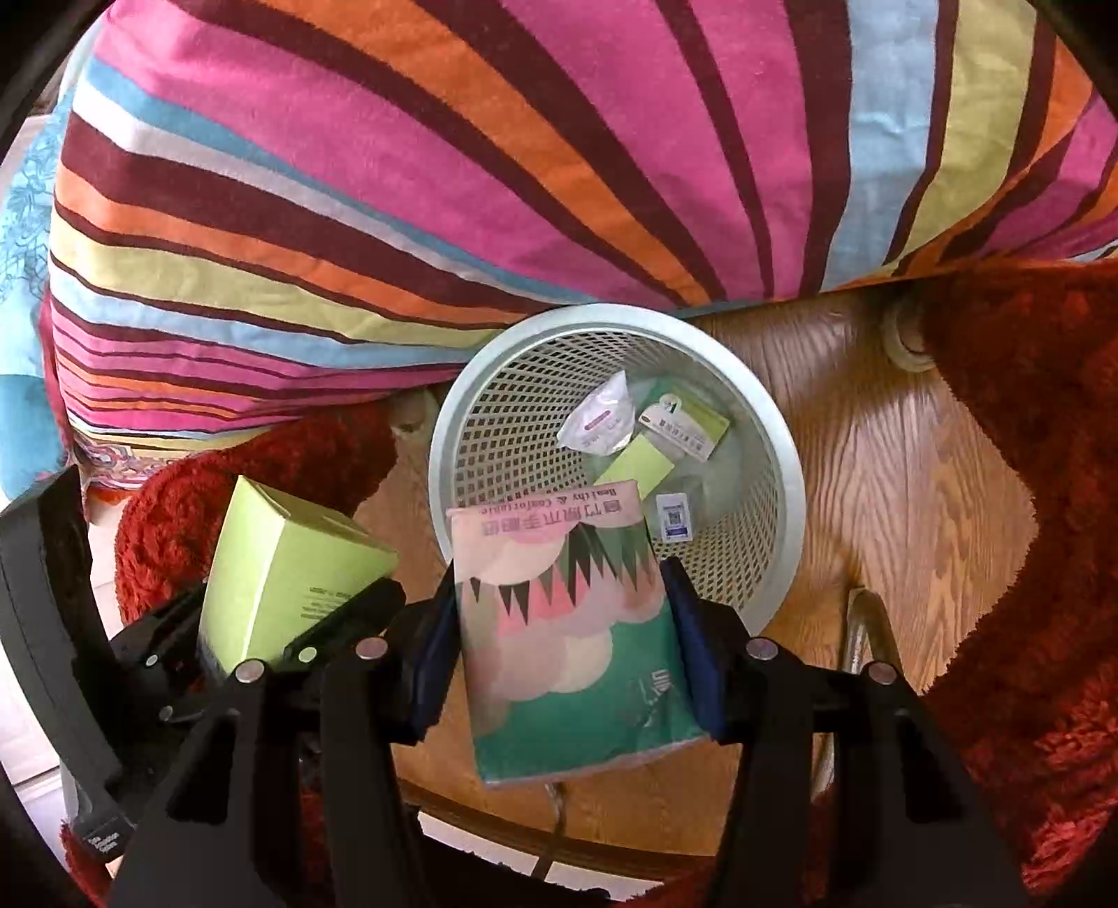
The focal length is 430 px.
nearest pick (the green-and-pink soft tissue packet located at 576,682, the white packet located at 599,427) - The green-and-pink soft tissue packet.
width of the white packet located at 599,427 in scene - 0.075 metres.
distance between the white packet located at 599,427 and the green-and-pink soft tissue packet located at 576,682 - 0.332 metres.
